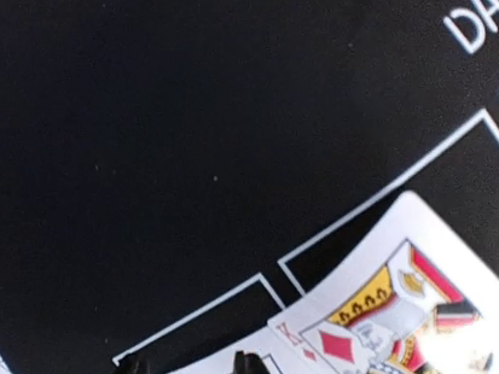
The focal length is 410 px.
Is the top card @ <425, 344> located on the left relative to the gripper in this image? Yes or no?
no
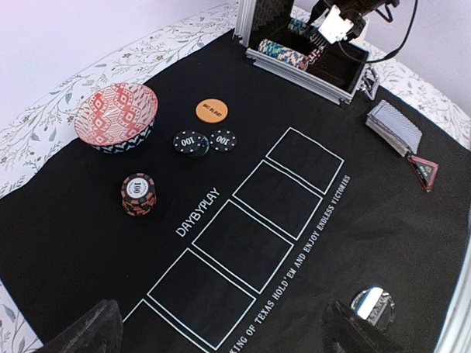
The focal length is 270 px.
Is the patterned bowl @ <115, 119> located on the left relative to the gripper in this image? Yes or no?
yes
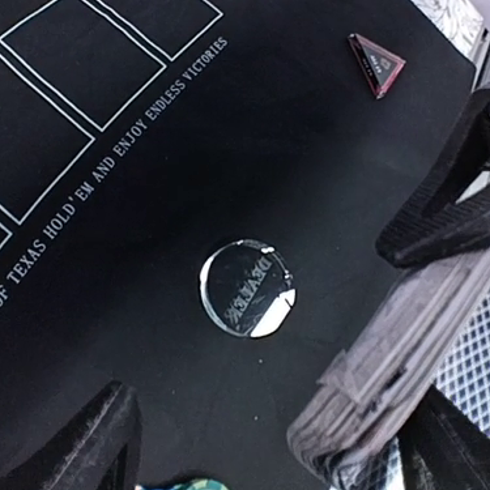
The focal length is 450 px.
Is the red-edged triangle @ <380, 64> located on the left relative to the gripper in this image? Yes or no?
no
